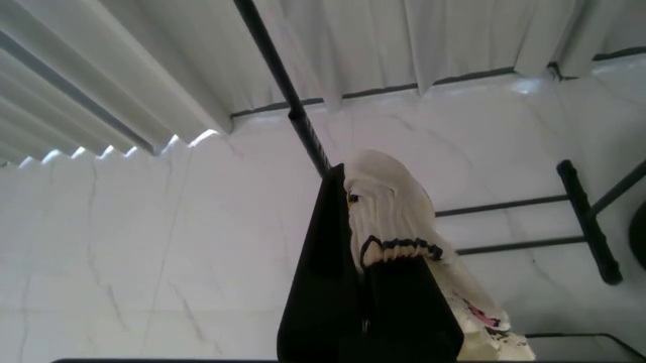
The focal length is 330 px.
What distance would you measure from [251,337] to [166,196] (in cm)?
75.3

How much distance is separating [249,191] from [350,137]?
48.0 cm

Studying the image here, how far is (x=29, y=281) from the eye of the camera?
4.792 feet

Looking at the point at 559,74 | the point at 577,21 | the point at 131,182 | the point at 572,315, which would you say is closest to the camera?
the point at 572,315

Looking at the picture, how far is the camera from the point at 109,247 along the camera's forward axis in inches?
56.35

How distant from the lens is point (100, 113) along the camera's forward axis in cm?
138.2

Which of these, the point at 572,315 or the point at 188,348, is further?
the point at 188,348

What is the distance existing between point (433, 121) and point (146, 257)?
1.31m

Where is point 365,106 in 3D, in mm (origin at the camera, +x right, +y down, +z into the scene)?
(194, -337, 1423)

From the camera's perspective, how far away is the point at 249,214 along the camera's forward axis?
4.363 ft

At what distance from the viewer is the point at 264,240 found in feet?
4.15

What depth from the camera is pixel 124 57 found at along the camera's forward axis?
1.17 m

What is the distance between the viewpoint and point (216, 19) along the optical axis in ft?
3.80

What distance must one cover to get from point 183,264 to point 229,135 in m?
0.61

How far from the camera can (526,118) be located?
47.88 inches

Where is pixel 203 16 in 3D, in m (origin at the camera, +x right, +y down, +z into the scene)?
(-0.416, -0.592, 1.145)

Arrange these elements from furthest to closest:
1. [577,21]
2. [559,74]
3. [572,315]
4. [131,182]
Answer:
[131,182]
[559,74]
[577,21]
[572,315]

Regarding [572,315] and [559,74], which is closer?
[572,315]

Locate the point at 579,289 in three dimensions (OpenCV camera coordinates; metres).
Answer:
(0.750, 0.308, 0.941)

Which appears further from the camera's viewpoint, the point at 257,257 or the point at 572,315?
the point at 257,257

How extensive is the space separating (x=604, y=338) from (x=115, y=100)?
1841mm

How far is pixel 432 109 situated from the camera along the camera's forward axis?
4.381ft

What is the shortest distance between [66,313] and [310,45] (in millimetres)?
1461
